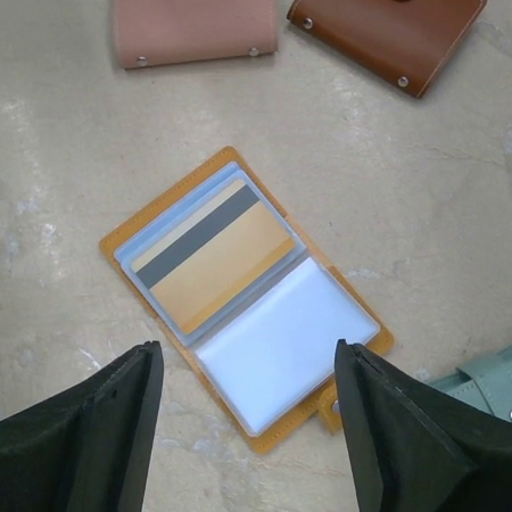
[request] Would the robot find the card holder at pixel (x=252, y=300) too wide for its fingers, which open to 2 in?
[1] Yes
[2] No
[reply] [1] Yes
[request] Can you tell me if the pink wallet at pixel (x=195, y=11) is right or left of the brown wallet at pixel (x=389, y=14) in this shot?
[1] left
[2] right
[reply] [1] left
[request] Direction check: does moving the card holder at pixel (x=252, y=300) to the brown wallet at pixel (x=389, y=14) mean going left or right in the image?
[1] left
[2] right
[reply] [2] right
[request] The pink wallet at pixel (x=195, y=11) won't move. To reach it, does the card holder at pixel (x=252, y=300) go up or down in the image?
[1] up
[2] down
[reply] [1] up
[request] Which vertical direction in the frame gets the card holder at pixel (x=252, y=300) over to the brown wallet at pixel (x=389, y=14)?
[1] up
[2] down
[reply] [1] up
